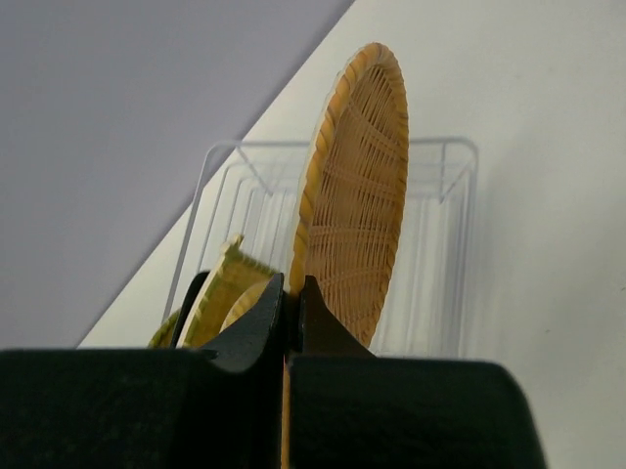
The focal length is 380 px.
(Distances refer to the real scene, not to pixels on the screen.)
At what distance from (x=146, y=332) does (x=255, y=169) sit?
28.7cm

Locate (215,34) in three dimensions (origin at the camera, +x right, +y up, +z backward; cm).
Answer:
(-12.1, 25.7, -48.2)

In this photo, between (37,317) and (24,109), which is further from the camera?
(37,317)

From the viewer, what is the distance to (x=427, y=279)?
1.483ft

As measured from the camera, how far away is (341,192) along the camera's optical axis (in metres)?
0.192

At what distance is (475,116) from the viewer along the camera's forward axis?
49.7 centimetres

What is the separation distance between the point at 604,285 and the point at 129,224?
1.915 ft

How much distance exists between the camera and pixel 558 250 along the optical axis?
0.419 metres

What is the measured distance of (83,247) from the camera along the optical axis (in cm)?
50.2

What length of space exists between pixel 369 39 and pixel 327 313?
1.934 ft

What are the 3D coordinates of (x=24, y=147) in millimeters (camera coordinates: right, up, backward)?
(-295, 93, -390)

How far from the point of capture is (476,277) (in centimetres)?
43.6

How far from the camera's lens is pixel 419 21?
57.0cm

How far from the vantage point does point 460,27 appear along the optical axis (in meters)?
0.545

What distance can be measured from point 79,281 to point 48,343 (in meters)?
0.107

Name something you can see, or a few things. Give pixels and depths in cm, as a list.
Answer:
- rack (442, 161): 49.0 cm
- yellow bamboo plate (221, 292): 28.6 cm

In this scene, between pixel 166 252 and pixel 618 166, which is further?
pixel 166 252
